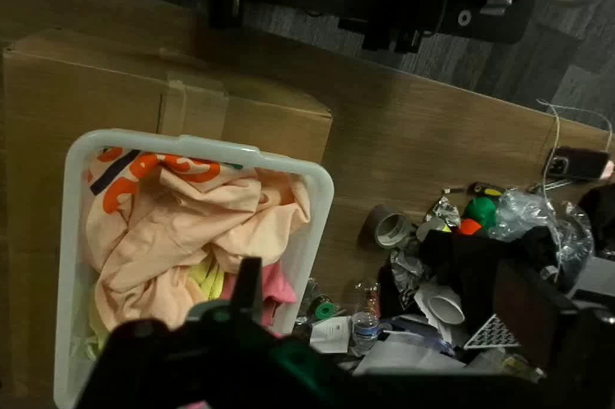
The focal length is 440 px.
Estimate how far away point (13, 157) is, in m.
0.467
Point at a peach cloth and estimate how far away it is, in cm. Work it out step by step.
Pixel: (205, 207)
Edges: (86, 239), (287, 239)
Span in the image = 287 - 86 = 201 px
Real span ≈ 21.3 cm
Distance from the camera = focal length * real span / span in the image = 440 * 21.3 / 201 = 46.6 cm
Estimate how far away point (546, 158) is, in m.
1.025
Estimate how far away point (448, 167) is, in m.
0.957
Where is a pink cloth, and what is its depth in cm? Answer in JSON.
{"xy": [279, 295], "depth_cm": 51.4}
